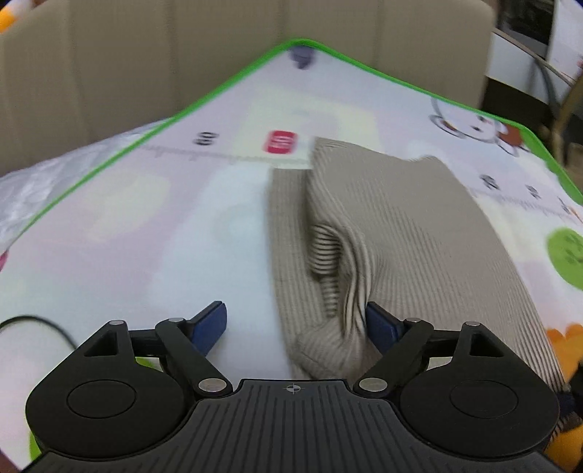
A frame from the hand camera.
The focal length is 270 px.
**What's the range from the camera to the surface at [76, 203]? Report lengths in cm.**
That's 23.3cm.

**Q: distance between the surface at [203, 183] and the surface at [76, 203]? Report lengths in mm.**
Best guess: 153mm.

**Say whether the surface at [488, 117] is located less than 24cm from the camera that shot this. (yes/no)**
no

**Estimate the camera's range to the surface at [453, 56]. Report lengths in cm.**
41.2cm, roughly.

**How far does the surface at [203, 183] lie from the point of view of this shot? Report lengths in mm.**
Roughly 267mm from the viewpoint.

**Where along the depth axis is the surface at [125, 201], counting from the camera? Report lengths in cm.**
Around 24.0cm.

